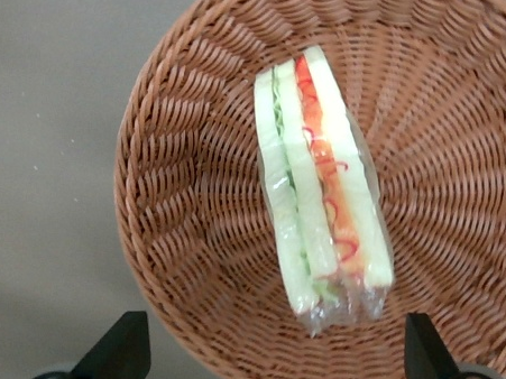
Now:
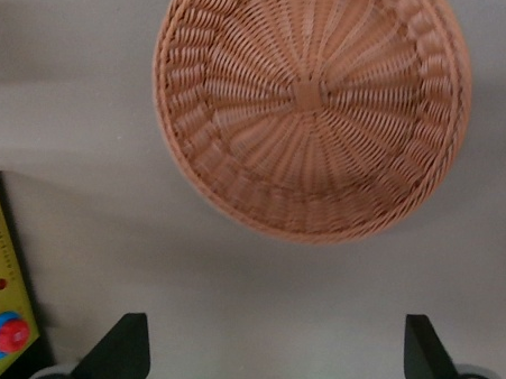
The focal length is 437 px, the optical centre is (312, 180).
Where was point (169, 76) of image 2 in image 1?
[158, 105]
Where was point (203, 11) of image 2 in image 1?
[243, 27]
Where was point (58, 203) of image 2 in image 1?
out of view
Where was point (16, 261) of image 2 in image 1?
out of view
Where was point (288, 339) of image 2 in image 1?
out of view
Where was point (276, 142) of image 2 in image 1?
hidden
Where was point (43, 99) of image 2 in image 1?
out of view
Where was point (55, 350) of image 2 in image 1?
out of view
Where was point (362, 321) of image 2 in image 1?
out of view
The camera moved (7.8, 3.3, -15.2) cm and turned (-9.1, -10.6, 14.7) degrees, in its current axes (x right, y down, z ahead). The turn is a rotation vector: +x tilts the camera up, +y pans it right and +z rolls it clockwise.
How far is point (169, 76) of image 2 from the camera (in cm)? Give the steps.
Same point in image 1: (158, 105)
Lens distortion: small
Without the rotation = (158, 105) rotated by (9.1, 10.6, -14.7) degrees = (218, 69)
Shift in x = 218 - 169 = 49 px
Pixels from centre = 218 - 312 = -94 px
Depth = (focal length · move right - pixels from centre · move ahead) / shift = (437 · 7.8 - (-94) · (-15.2)) / 49 = (3408.6 - 1428.8) / 49 = 1979.8 / 49 = 40.4 cm
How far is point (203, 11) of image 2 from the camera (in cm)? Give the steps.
Same point in image 1: (243, 27)
Lens distortion: small
Without the rotation = (243, 27) rotated by (9.1, 10.6, -14.7) degrees = (274, -38)
Shift in x = 274 - 203 = 71 px
Pixels from centre = 274 - 312 = -38 px
Depth = (focal length · move right - pixels from centre · move ahead) / shift = (437 · 7.8 - (-38) · (-15.2)) / 71 = (3408.6 - 577.6) / 71 = 2831 / 71 = 39.9 cm
